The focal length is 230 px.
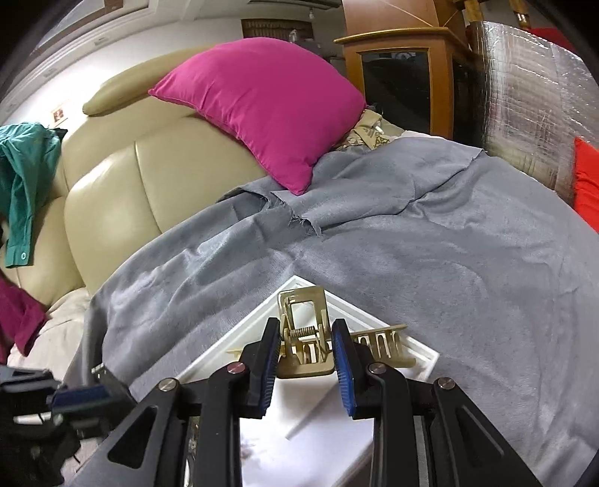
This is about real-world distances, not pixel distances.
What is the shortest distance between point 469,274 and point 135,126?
0.692 m

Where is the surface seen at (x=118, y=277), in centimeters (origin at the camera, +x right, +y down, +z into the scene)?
(-31.8, 2.3, 30.1)

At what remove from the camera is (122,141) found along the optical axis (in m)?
0.349

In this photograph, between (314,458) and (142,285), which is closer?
(314,458)

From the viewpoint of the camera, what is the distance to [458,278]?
8.59 inches

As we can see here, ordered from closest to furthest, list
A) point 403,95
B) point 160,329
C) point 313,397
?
point 313,397 < point 160,329 < point 403,95

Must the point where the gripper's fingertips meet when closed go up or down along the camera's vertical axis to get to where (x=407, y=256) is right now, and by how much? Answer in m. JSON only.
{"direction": "up", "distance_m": 0.046}

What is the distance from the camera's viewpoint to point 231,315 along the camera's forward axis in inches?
9.34

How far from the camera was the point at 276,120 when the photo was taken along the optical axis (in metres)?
0.324

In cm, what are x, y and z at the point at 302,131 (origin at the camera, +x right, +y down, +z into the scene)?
(-0.1, -22.8, 34.9)

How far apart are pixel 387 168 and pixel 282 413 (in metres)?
0.393

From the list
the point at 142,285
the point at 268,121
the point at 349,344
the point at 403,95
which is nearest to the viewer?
the point at 349,344

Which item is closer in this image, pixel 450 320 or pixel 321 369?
pixel 321 369

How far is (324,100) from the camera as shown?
1.220 feet

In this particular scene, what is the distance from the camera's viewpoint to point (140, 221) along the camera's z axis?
12.85 inches

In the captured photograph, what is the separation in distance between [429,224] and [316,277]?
0.205 meters

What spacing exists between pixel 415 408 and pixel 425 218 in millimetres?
351

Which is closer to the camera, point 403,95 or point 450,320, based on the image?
point 450,320

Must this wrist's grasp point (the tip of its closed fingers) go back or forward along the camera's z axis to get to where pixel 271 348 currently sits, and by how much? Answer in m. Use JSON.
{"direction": "back", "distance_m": 0.036}

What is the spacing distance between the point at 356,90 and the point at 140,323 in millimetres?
646

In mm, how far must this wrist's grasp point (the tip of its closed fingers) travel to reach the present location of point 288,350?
19

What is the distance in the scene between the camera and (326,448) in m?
0.123

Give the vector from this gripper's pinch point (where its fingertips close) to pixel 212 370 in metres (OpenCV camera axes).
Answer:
(-0.075, 0.050, 0.033)

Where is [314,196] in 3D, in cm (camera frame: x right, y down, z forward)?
(1.8, -10.5, 34.7)

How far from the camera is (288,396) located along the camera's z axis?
6.13 inches

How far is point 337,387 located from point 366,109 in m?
0.574

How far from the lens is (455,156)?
13.89 inches
